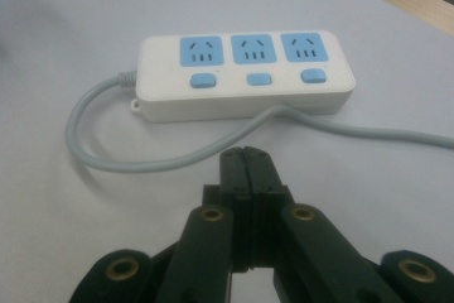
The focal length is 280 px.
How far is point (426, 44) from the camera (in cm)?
27.3
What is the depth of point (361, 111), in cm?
23.2
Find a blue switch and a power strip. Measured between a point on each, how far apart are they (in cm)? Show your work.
Blue switch: at (202, 80), depth ≈ 20.4 cm
Power strip: at (221, 76), depth ≈ 20.9 cm
Gap in the image plane ≈ 1.5 cm
Depth gap = 20.9 − 20.4 = 0.5 cm
Straight-line distance = √(gap in the image plane² + depth gap²) = √(1.5² + 0.5²) = 1.6 cm
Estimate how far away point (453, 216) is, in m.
0.190
